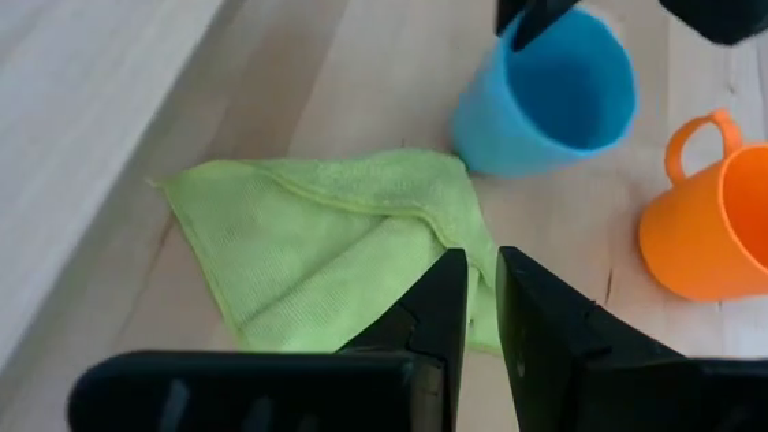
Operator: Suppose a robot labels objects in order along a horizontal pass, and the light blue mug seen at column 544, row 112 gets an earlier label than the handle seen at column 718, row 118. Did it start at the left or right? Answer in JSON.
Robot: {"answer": "left"}
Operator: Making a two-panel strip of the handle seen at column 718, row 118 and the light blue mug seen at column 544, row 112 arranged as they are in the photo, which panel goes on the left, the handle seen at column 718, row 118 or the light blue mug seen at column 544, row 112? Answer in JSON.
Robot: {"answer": "the light blue mug"}
